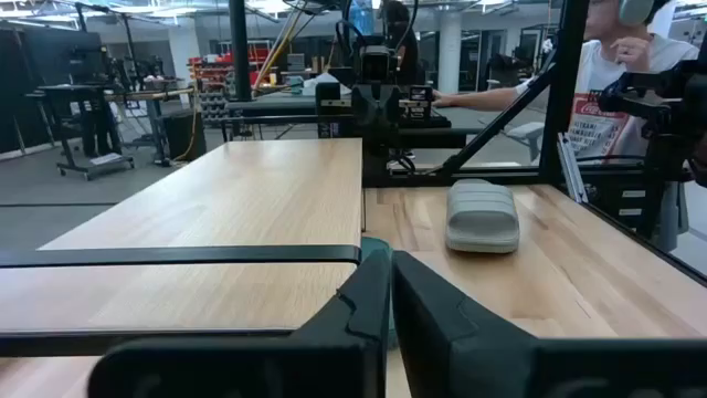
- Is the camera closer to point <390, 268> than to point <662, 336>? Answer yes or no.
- yes
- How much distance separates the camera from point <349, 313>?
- 6.6cm
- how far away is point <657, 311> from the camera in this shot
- 31.0cm
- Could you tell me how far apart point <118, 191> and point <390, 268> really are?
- 318.2cm
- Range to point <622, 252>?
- 38.8cm
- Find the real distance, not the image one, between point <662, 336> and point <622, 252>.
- 12.5cm
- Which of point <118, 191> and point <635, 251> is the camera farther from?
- point <118, 191>
